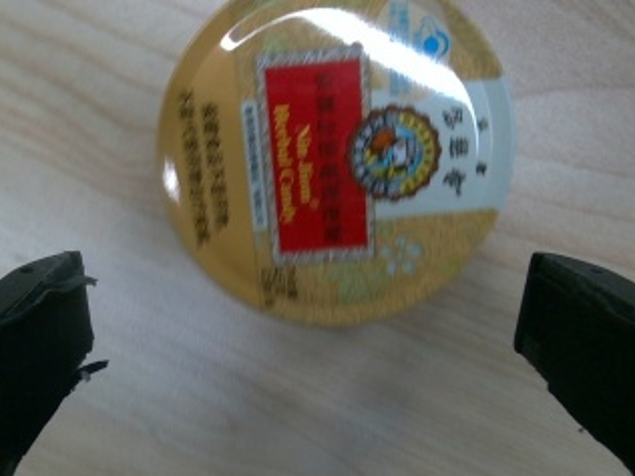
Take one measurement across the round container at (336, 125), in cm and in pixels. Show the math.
True size ≈ 6.8 cm
Opposite edges: (159, 162), (511, 162)
Size in pixels = 511 - 159 = 352 px
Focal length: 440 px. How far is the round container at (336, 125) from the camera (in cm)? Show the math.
Distance = focal length · true size / size in pixels = 440 · 6.8 / 352 = 8.5 cm
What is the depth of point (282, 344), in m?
0.119
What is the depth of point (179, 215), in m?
0.087
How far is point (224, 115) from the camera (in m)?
0.082
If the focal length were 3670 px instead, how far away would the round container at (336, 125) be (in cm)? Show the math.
Distance = focal length · true size / size in pixels = 3670 · 6.8 / 352 = 70.9 cm
